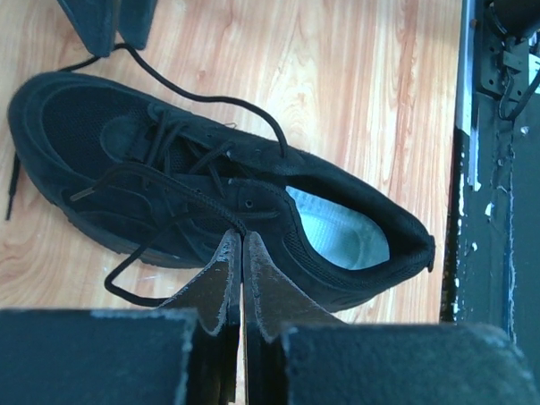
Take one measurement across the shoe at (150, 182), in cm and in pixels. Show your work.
Real size: about 24.2 cm
Edges: (8, 115), (380, 292)
Size in the image = sqrt((380 - 8)^2 + (292 - 115)^2) = 412 px
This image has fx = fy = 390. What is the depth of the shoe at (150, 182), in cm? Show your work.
Distance from the camera = focal length * real size / size in the image = 390 * 24.2 / 412 = 22.9 cm
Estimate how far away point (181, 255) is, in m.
0.243
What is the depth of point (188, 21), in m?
0.325
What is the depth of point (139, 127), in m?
0.226
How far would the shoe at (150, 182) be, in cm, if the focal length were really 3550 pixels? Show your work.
Distance from the camera = focal length * real size / size in the image = 3550 * 24.2 / 412 = 208.5 cm
